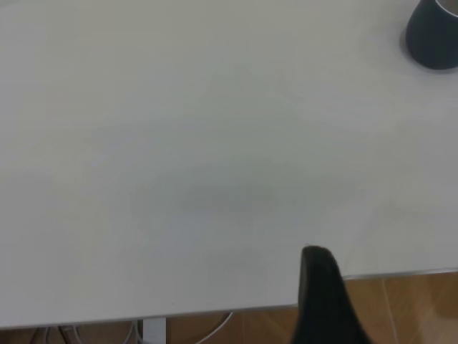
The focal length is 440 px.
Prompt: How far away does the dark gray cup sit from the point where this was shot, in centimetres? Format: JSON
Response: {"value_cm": 51.8}

